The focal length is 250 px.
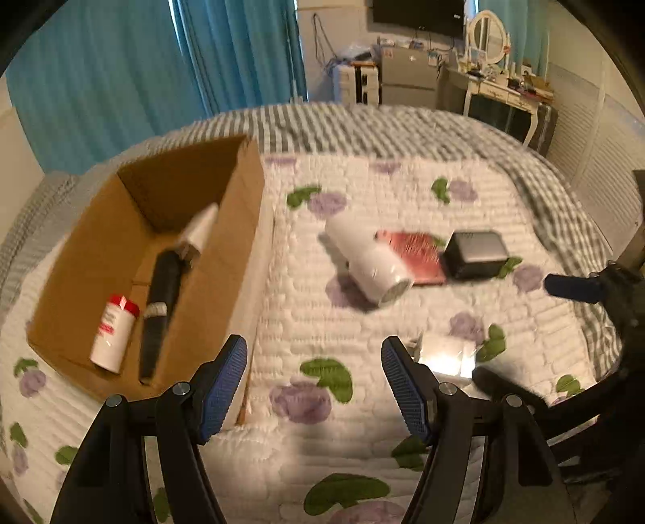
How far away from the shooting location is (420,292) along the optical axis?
0.733ft

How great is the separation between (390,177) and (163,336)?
0.319 metres

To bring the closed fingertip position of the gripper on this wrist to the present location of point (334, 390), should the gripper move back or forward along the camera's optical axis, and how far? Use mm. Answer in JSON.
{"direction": "forward", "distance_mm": 43}

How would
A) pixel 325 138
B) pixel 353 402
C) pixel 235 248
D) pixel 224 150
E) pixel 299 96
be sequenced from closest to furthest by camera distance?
pixel 235 248
pixel 353 402
pixel 224 150
pixel 325 138
pixel 299 96

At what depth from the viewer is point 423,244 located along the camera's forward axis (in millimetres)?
251

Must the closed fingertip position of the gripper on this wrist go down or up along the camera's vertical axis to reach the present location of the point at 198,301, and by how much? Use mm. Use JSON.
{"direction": "up", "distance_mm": 23}

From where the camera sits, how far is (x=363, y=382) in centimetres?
17.6

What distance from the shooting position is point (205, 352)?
0.110 m

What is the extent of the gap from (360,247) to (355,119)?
31.4cm

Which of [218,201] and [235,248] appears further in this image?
[218,201]

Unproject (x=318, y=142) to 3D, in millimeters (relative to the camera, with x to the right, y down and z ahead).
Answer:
(8, -197, 329)

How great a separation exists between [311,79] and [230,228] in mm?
2066

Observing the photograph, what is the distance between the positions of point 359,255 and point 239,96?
219.9 centimetres

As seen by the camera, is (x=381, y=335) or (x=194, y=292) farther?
(x=381, y=335)

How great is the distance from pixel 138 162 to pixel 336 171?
0.241 meters

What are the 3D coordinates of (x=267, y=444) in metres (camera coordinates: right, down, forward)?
(-0.032, 0.117, 0.141)

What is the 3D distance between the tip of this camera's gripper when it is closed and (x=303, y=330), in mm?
73

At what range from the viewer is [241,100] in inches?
66.17

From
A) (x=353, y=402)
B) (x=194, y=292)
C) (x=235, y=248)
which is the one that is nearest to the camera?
(x=194, y=292)

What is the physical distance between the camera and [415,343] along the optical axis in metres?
0.193

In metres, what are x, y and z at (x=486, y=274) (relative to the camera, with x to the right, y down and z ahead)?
(0.188, -0.001, 0.221)

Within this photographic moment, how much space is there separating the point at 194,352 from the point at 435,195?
0.314 metres

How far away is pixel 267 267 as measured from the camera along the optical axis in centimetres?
20.4

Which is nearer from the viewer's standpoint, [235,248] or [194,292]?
[194,292]

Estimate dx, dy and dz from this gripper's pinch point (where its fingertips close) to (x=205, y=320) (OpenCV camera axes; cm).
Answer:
(-5.2, -1.3, -1.9)

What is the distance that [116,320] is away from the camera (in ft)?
0.589

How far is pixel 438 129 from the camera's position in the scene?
355mm
